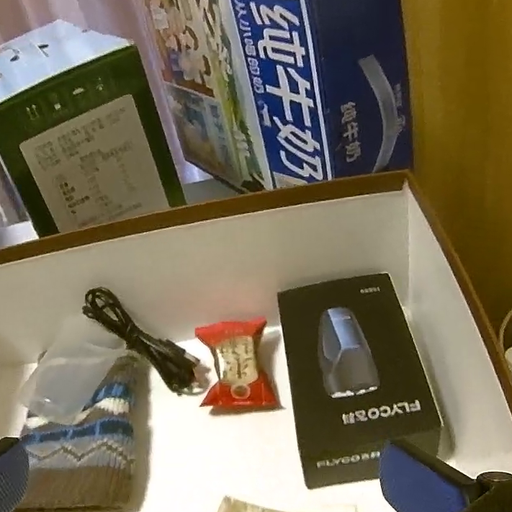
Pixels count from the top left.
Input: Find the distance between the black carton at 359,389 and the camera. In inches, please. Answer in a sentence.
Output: The camera sees the black carton at 359,389 at a depth of 11.5 in.
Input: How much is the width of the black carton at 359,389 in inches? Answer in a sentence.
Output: The true width of the black carton at 359,389 is 3.1 in.
